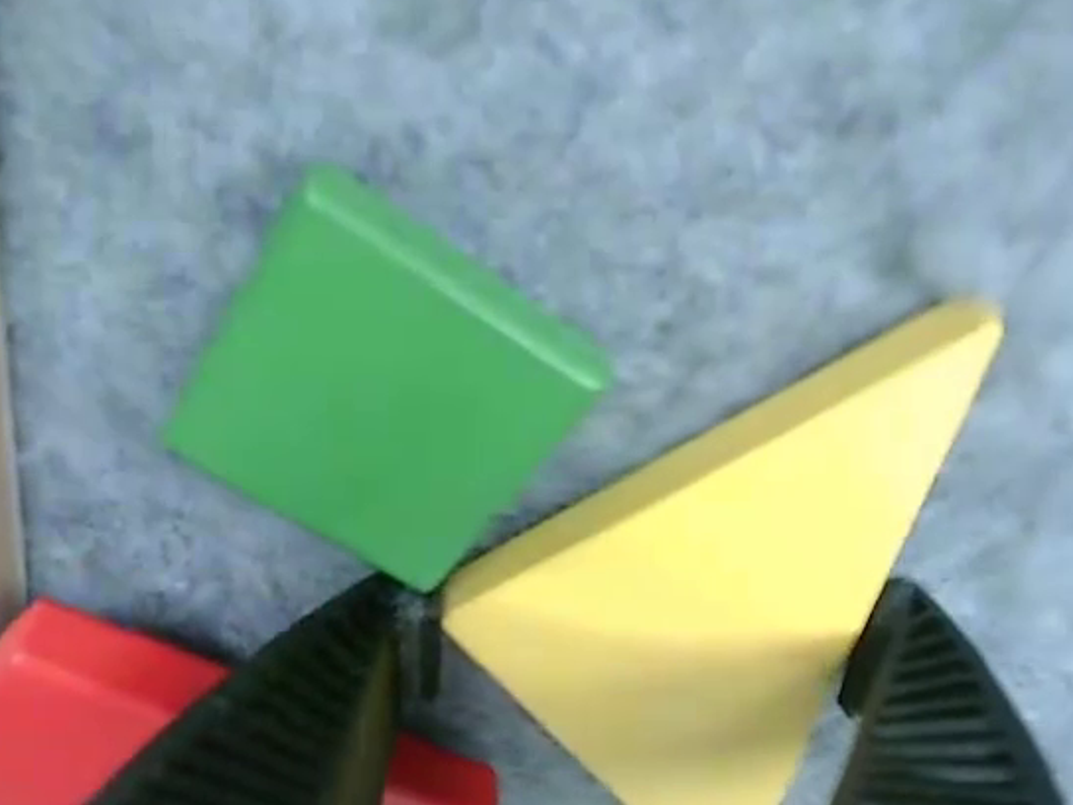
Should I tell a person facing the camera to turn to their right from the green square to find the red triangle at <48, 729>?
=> Yes.
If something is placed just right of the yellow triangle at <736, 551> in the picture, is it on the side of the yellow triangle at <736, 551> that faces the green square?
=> No.
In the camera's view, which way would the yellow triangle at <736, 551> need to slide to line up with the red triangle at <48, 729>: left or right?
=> Left.
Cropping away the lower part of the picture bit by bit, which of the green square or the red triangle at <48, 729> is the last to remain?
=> The green square.
